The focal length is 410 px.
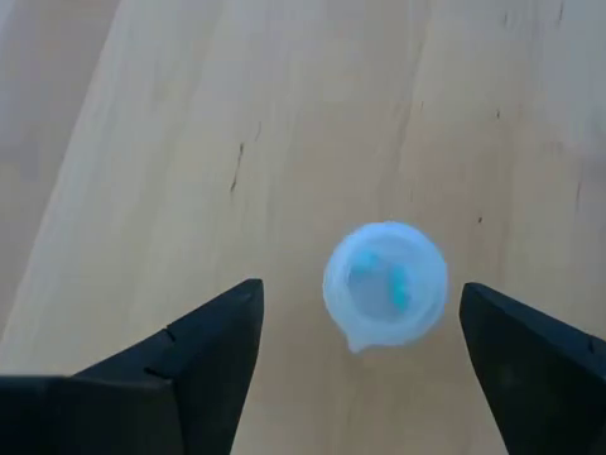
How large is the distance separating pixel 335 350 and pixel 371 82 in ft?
0.375

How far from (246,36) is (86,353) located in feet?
0.493

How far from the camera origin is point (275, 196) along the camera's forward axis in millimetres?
171

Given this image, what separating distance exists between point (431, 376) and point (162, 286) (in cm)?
11.1

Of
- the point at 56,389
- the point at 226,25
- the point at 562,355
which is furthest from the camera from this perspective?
the point at 226,25

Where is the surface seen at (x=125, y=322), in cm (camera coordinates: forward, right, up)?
(16.6, -7.0, -3.8)

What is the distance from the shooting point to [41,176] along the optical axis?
180mm

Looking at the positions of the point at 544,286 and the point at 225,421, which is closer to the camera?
the point at 225,421

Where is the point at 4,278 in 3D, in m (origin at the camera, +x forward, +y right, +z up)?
(0.173, -0.122, -0.021)

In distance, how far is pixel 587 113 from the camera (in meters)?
0.168

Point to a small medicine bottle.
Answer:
(385, 283)

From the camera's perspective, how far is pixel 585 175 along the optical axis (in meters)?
0.163

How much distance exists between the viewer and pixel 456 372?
15.2cm

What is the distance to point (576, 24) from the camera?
0.176 metres

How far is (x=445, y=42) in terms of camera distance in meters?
0.179

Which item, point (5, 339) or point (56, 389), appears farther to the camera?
point (5, 339)

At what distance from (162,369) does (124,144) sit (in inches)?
5.64

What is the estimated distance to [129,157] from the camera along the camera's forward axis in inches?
7.06
